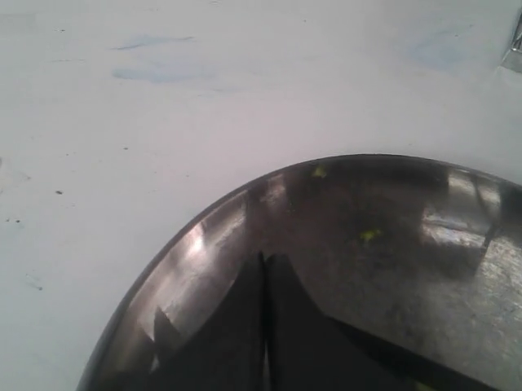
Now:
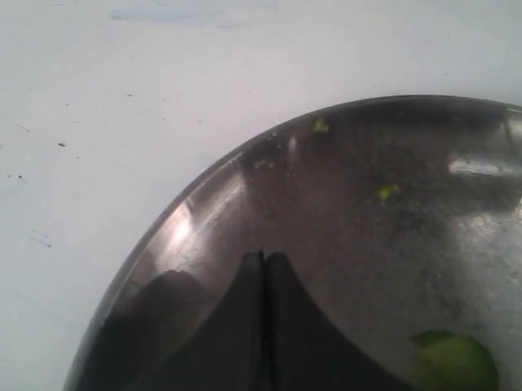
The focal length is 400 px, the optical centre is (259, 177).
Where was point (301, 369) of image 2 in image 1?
on the gripper
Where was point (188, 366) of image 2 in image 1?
on the gripper
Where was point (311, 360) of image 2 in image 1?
on the gripper
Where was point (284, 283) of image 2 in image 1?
on the gripper
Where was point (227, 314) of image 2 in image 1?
on the gripper
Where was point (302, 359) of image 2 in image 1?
on the gripper
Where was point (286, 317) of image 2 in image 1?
on the gripper
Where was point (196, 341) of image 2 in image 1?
on the gripper
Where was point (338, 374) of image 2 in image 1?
on the gripper
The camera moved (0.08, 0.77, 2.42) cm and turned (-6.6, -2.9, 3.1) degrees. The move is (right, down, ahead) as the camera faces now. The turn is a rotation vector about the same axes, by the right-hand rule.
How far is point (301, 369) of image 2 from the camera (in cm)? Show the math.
Match in image 1: it moves with the camera, so can't triangulate
Estimated depth ≈ 6.4 cm
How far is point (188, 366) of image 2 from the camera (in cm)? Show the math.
Match in image 1: it moves with the camera, so can't triangulate
Estimated depth ≈ 6.5 cm
